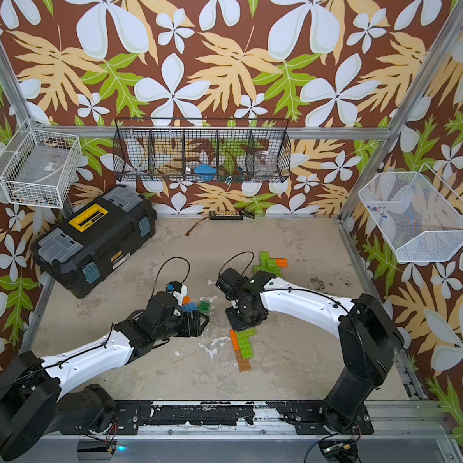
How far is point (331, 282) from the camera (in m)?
1.032
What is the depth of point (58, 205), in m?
0.824
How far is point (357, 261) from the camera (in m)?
1.135
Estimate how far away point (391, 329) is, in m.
0.492
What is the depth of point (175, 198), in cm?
120.3
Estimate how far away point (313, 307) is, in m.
0.531
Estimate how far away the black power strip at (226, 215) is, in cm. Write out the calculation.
Edges: (209, 215), (244, 215)
Actual span ≈ 14.8 cm
Span in the image = 244 - 209 = 35 px
Focal length ≈ 290 px
Distance = focal length · actual span / span in the image = 290 · 14.8 / 35 = 122.6 cm
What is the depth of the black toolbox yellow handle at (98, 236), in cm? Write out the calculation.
Edges: (76, 211), (121, 260)
Actual span ≈ 22.5 cm
Span in the image = √((121 - 76)² + (260 - 211)²) = 67 px
Distance = focal length · actual span / span in the image = 290 · 22.5 / 67 = 97.4 cm
